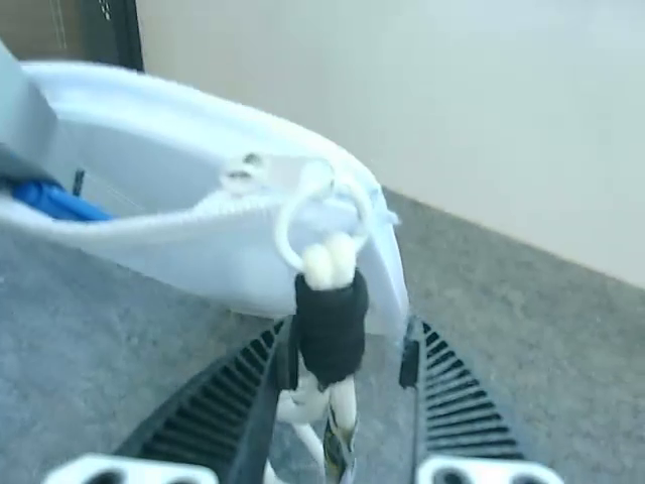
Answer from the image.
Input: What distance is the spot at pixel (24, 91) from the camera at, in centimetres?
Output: 11.7 cm
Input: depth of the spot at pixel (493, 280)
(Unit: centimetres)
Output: 37.2 cm
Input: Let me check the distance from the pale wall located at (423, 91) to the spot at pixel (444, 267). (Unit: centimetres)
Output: 16.9 cm
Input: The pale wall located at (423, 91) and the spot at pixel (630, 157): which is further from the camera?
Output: the pale wall located at (423, 91)
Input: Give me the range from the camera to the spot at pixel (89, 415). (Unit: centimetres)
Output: 23.5 cm
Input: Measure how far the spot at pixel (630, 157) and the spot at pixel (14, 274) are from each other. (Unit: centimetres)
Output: 46.3 cm
